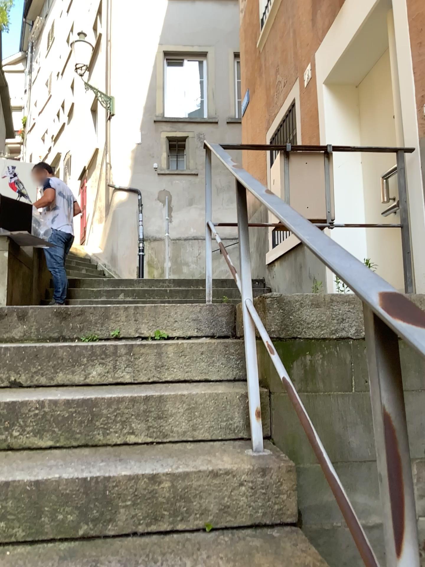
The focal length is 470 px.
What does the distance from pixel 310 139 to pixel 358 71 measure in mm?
675

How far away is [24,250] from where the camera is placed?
4.12 metres

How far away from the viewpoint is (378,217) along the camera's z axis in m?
3.68

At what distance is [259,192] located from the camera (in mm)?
1337

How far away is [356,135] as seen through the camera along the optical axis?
412 cm

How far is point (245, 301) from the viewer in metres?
1.51

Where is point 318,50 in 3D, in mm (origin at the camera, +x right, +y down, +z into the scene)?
(918, -2012, 4117)

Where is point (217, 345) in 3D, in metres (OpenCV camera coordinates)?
(0.02, 0.28, 2.06)

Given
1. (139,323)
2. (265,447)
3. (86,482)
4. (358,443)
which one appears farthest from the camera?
(139,323)

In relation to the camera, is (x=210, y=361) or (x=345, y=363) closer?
(x=345, y=363)

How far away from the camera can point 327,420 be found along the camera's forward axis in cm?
169

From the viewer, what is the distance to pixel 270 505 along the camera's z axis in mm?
1344

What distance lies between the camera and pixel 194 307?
94.6 inches

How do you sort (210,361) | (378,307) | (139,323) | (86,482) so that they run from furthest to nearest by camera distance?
(139,323) > (210,361) > (86,482) > (378,307)

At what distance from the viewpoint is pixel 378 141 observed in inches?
146

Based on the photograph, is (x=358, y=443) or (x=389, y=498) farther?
(x=358, y=443)

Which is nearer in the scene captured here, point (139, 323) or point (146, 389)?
point (146, 389)

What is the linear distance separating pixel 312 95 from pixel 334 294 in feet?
9.94

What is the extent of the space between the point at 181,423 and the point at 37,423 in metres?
0.48

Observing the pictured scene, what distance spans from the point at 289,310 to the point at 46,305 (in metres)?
1.25

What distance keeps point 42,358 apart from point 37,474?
2.20 feet

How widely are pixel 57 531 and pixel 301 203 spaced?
1.97 m

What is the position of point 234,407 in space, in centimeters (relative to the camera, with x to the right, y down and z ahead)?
(8, 45, 168)
